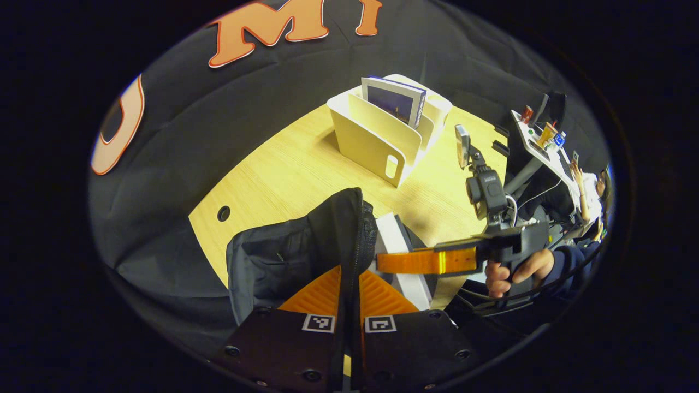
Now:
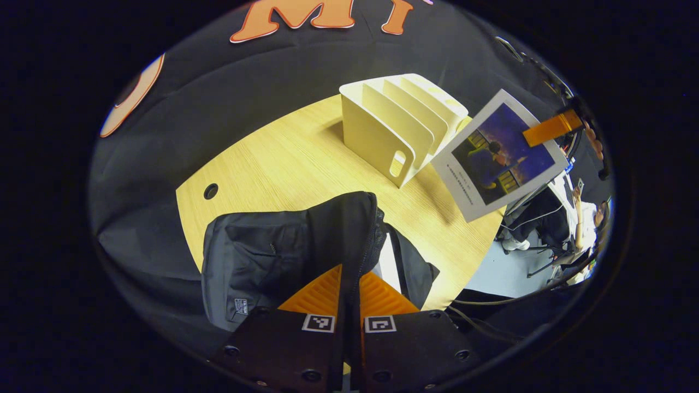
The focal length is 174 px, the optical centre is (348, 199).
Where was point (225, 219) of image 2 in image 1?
[241, 237]
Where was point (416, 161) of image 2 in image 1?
[408, 161]
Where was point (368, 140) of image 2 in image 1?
[360, 148]
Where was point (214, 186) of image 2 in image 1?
[226, 208]
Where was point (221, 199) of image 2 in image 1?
[235, 219]
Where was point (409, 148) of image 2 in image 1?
[398, 151]
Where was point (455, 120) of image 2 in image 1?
[439, 115]
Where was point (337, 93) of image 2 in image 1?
[325, 103]
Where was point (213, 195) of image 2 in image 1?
[227, 216]
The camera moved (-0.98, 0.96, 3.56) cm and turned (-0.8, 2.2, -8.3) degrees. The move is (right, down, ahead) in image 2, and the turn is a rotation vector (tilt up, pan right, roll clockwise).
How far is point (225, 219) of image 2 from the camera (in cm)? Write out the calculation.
Same point in image 1: (241, 237)
Lens distortion: too large to triangulate
Estimated depth ~ 31.0 cm
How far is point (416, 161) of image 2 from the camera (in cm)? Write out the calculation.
Same point in image 1: (408, 161)
Lens distortion: too large to triangulate
Estimated depth ~ 43.6 cm
